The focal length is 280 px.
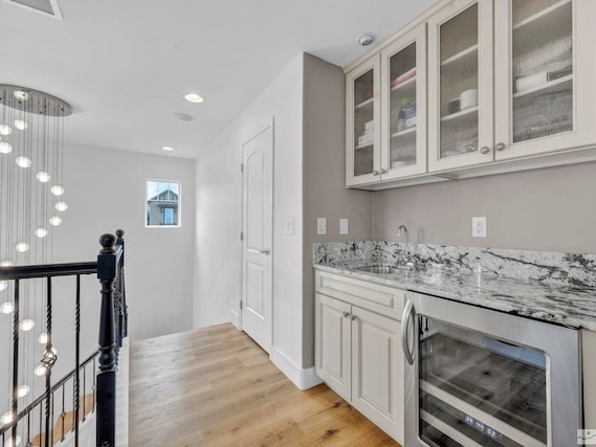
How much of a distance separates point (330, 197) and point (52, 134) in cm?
431

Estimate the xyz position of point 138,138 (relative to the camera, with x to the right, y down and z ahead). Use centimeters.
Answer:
(-241, -129, 430)

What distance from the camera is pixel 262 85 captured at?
2652 mm

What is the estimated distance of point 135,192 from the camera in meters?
5.06

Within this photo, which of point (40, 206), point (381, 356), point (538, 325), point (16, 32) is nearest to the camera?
point (538, 325)

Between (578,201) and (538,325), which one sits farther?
(578,201)

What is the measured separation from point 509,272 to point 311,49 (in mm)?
1994

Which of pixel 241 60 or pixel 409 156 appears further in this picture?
pixel 241 60

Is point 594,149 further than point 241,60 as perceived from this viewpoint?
No

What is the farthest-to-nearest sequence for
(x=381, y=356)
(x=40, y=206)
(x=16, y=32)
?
(x=40, y=206)
(x=16, y=32)
(x=381, y=356)

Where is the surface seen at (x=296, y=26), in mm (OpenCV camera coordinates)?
(-5, -1303, 1845)

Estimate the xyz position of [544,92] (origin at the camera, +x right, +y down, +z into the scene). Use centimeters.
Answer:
(112, -59, 123)

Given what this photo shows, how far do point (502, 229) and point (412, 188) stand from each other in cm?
69

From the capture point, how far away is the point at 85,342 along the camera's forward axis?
4.51 meters

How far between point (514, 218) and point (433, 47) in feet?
3.64

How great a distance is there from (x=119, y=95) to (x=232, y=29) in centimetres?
170

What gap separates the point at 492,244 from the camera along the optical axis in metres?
1.63

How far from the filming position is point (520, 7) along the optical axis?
1.30 metres

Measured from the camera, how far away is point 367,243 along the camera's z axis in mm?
2369

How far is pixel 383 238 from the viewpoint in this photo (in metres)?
2.32

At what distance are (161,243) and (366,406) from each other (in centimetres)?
473

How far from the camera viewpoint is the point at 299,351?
2127mm

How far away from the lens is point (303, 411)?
1.84 metres
